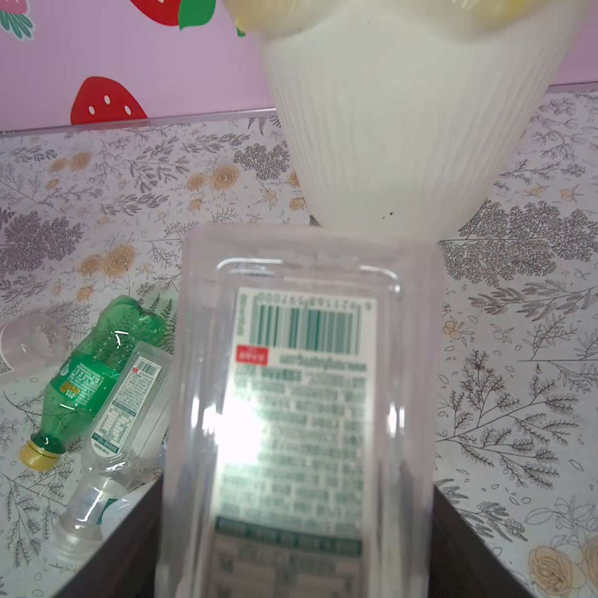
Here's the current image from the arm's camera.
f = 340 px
the green bottle at (81, 384) observed depth:
30.1 centimeters
the bar code at (323, 331) depth value:
6.0 centimeters
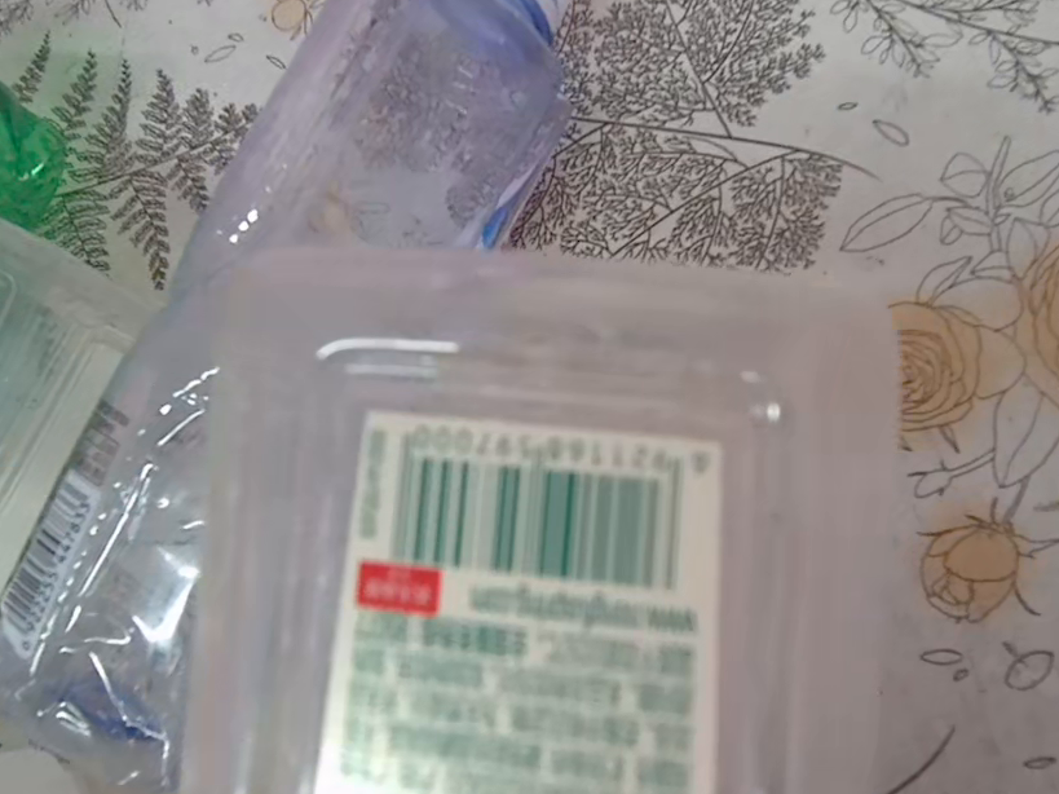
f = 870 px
the bar code at (541, 521) observed depth:
6.0 centimeters
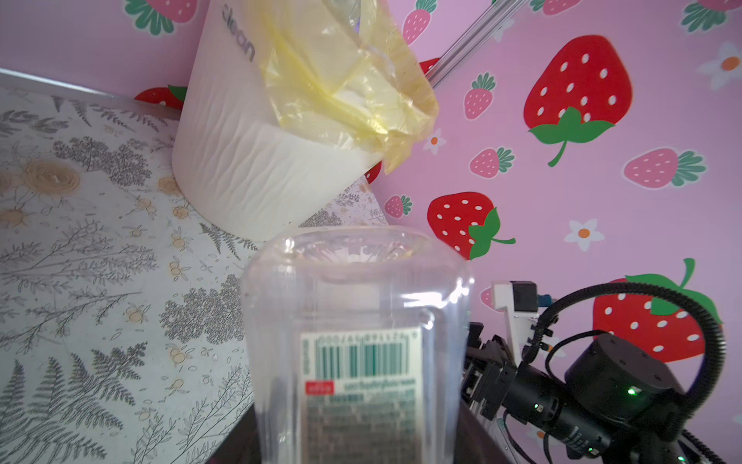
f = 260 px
the bottle at (392, 379) observed depth:
5.9 centimeters
